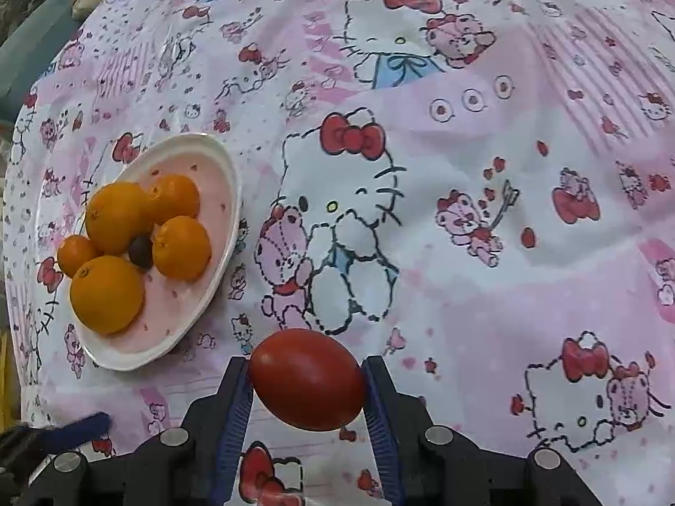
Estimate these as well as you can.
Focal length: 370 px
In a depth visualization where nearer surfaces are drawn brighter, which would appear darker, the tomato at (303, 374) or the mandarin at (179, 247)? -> The mandarin.
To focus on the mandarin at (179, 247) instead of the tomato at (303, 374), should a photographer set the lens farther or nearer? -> Farther.
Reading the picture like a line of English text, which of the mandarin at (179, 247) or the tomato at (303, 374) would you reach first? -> The mandarin.
